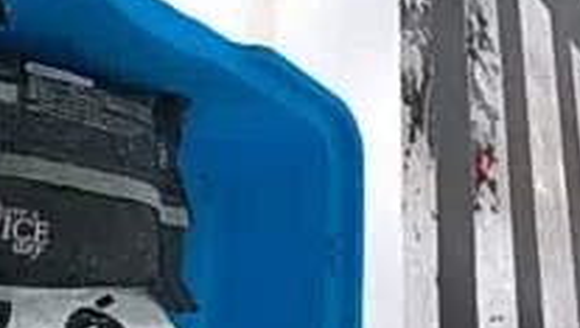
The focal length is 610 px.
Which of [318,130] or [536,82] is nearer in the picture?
[318,130]

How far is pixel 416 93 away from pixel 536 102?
4.879ft

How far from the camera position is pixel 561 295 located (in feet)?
10.772

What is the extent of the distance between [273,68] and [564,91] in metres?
4.166

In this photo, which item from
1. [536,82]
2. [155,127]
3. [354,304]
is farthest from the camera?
[536,82]

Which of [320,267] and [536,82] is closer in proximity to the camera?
[320,267]

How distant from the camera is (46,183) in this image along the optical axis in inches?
7.31

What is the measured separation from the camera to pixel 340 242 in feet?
0.908

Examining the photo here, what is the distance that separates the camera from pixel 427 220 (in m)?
2.250

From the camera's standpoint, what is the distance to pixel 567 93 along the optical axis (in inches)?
160.00

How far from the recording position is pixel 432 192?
91.25 inches

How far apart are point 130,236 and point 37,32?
8.1cm

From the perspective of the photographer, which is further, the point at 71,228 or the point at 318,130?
the point at 318,130

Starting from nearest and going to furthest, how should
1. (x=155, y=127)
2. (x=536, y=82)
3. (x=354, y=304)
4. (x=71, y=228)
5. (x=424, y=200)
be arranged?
(x=71, y=228) < (x=155, y=127) < (x=354, y=304) < (x=424, y=200) < (x=536, y=82)

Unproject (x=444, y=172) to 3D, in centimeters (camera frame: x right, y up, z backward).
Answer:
(58.0, -3.2, -242.1)

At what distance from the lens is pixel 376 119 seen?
1.557 ft

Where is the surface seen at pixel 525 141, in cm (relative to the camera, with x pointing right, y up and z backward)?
(118.7, 11.5, -327.3)

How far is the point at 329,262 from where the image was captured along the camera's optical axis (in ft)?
0.892

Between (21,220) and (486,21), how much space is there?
320.0 centimetres

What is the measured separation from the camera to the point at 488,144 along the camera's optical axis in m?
2.847

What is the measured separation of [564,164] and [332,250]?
12.492ft

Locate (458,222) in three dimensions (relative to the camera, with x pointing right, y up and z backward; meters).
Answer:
(0.639, -0.228, -2.449)

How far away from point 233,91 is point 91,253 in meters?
0.096
